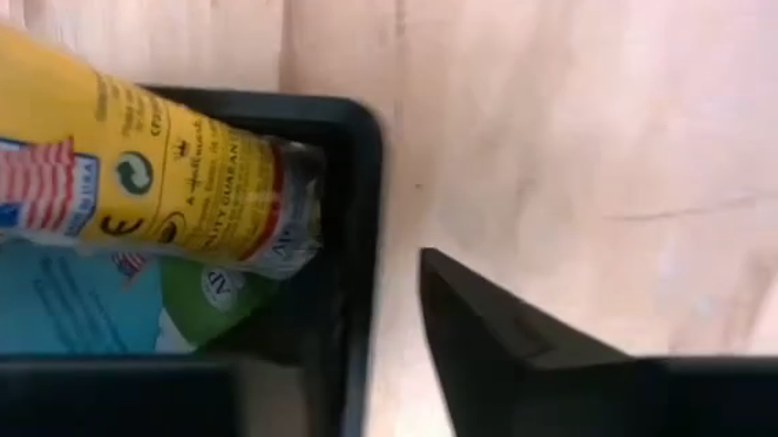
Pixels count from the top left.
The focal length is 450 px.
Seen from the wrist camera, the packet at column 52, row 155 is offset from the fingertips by 5 centimetres to the left.
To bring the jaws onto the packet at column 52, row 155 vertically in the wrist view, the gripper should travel 4 centimetres up.
